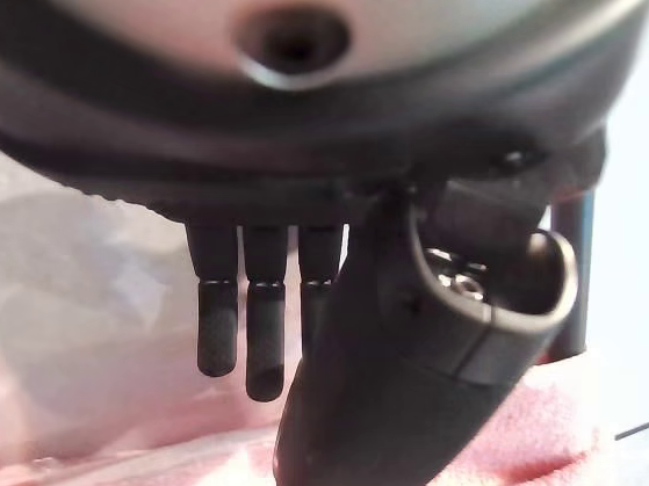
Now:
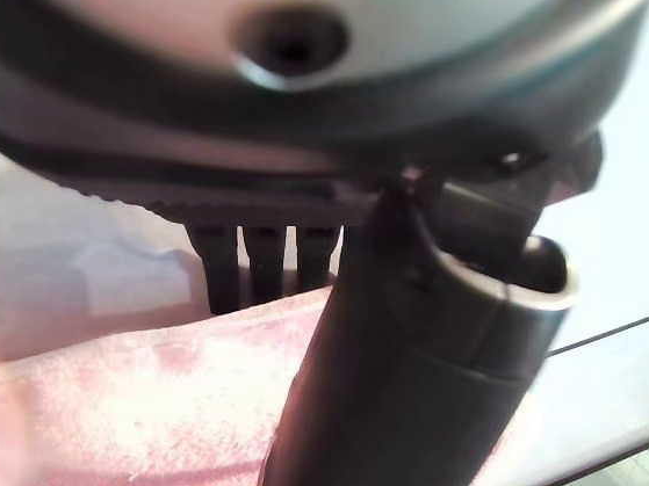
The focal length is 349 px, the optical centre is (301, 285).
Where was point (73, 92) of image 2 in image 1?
on the gripper
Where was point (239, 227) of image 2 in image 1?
on the gripper
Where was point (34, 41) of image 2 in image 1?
on the gripper
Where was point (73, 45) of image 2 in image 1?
on the gripper
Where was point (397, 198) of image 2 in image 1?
on the gripper
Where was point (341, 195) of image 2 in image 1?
on the gripper
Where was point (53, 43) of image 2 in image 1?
on the gripper
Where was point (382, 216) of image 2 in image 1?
on the gripper
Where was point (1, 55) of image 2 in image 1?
on the gripper
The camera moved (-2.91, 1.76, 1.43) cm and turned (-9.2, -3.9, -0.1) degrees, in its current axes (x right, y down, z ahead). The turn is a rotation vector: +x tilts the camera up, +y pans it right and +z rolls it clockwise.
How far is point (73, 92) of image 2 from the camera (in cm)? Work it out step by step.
Match in image 1: it moves with the camera, so can't triangulate
Estimated depth ≈ 4.5 cm
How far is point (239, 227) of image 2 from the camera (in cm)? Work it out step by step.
Match in image 1: it moves with the camera, so can't triangulate
Estimated depth ≈ 6.6 cm
